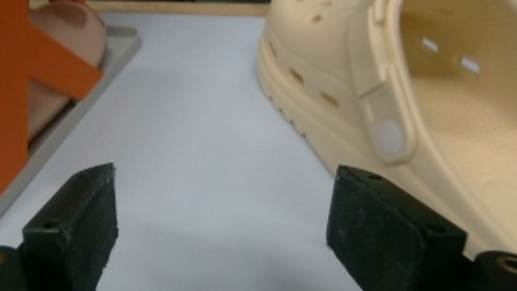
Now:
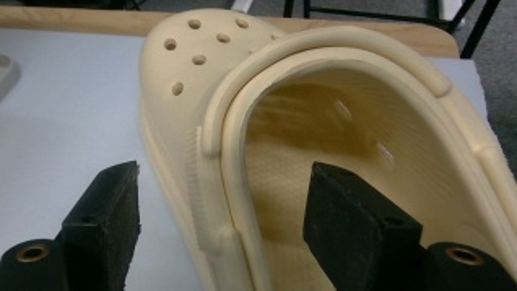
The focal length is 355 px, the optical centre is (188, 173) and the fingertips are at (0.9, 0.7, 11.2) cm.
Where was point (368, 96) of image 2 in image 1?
[466, 9]
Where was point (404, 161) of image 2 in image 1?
[489, 62]
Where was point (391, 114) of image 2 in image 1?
[483, 19]
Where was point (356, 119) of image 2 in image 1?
[443, 47]
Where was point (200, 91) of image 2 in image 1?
[338, 16]
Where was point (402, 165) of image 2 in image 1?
[487, 66]
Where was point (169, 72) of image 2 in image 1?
[304, 12]
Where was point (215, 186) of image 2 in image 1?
[382, 43]
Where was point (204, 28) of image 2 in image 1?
out of view
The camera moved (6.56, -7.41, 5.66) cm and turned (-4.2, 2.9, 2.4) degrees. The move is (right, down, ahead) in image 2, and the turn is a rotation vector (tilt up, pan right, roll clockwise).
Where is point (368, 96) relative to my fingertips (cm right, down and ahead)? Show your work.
Same point in image 1: (466, 9)
Lens distortion: small
With the camera's turn undone = (466, 9) rotated by (4.2, -2.9, -2.4) degrees = (440, -28)
Shift in y = -28 − 96 = -124 px
Pixels from centre = -28 − 173 = -201 px
Depth = (focal length × move down − pixels from centre × move ahead) / shift = (355 × (-7.41) − (-201) × 5.66) / (-124) = (-2630.55 − (-1137.66)) / (-124) = -1492.89 / (-124) = 12.0 cm
Right of the camera = (x − centre x) × depth / focal length = (368 − 188) × 12.0 / 355 = 6.1 cm
Down from the camera = (y − centre y) × depth / focal length = (96 − 173) × 12.0 / 355 = -2.6 cm
From the fingertips = (right, down, depth) − fingertips = (6.1, -2.6, 12.0) − (0.9, 0.7, 11.2) = (5.2, -3.3, 0.8) cm
Between the fingers? no
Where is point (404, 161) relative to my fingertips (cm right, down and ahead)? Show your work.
Same point in image 1: (489, 62)
Lens distortion: small
With the camera's turn undone = (489, 62) rotated by (4.2, -2.9, -2.4) degrees = (462, 26)
Shift in y = 26 − 161 = -135 px
Pixels from centre = 26 − 173 = -147 px
Depth = (focal length × move down − pixels from centre × move ahead) / shift = (355 × (-7.41) − (-147) × 5.66) / (-135) = (-2630.55 − (-832.02)) / (-135) = -1798.53 / (-135) = 13.3 cm
Right of the camera = (x − centre x) × depth / focal length = (404 − 188) × 13.3 / 355 = 8.1 cm
Down from the camera = (y − centre y) × depth / focal length = (161 − 173) × 13.3 / 355 = -0.4 cm
From the fingertips = (right, down, depth) − fingertips = (8.1, -0.4, 13.3) − (0.9, 0.7, 11.2) = (7.2, -1.1, 2.1) cm
Between the fingers? no
